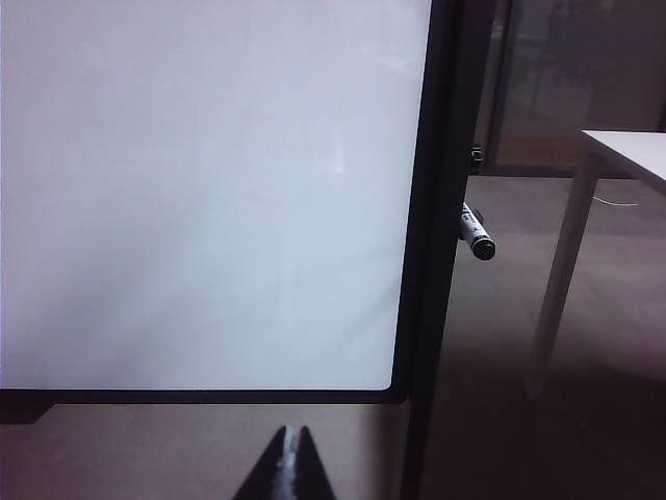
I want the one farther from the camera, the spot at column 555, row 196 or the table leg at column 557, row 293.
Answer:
spot at column 555, row 196
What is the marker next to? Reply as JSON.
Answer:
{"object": "marker", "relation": "next to", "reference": "whiteboard frame"}
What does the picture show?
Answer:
A blank whiteboard with a black frame stands in a dim room, with a marker at its right side and part of a white-topped table further right.
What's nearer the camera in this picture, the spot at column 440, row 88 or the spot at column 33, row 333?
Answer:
spot at column 440, row 88
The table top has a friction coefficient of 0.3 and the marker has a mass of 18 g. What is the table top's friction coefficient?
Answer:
The table top's friction coefficient is 0.3.
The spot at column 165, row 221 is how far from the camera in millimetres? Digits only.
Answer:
365
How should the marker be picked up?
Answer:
Grip it gently around its barrel and draw it away without knocking the frame beside it.
